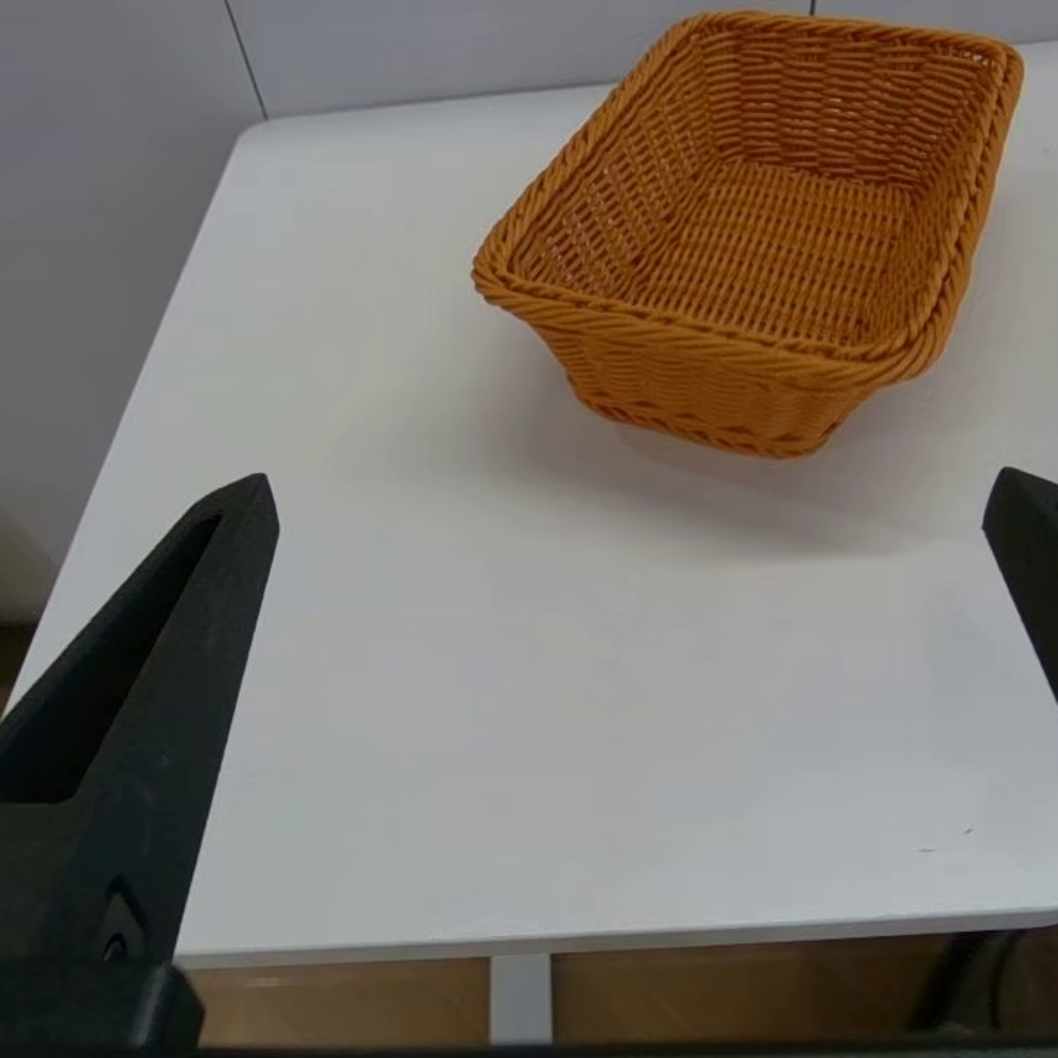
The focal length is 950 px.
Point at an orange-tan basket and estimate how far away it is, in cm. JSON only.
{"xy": [760, 221], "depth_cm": 54.0}
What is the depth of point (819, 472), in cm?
43.0
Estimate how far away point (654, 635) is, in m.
0.38
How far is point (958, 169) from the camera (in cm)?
43.1
